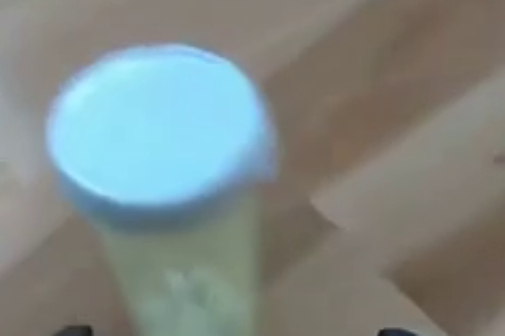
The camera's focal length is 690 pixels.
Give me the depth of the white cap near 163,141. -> 8.3 cm.
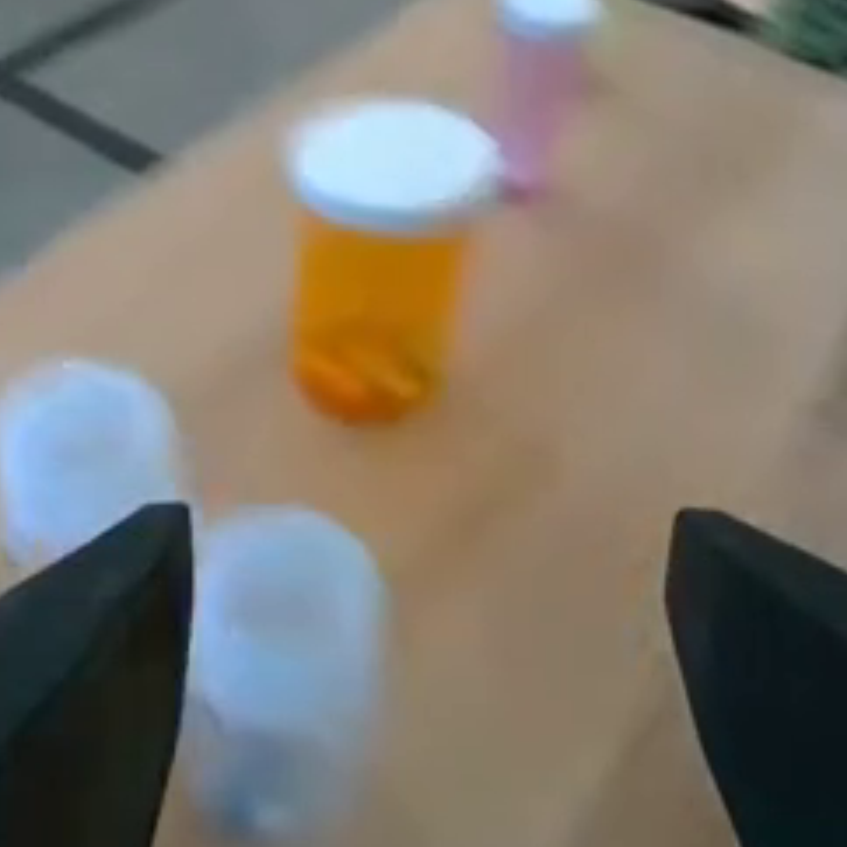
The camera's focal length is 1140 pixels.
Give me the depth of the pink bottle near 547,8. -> 32.0 cm.
